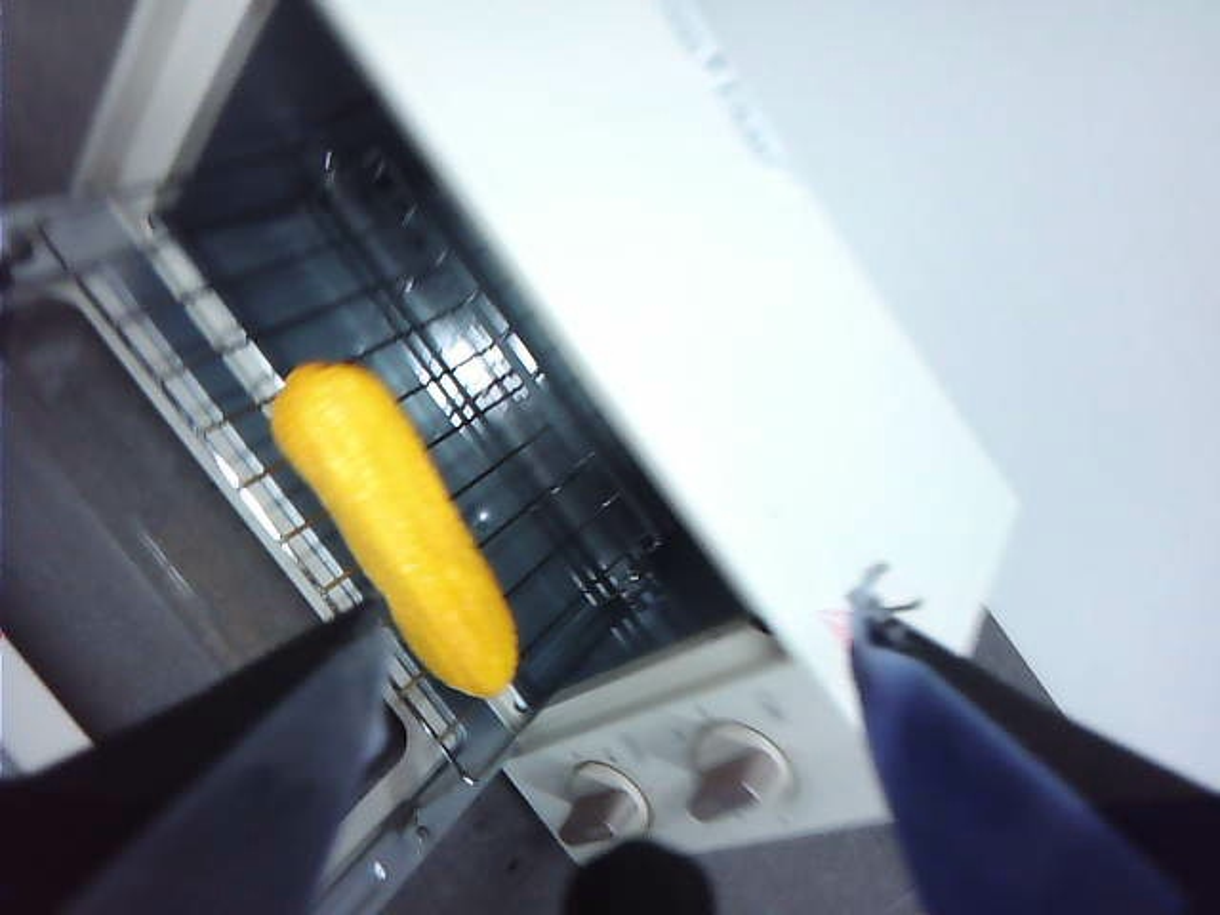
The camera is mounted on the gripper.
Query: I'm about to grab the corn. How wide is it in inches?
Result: 1.5 inches
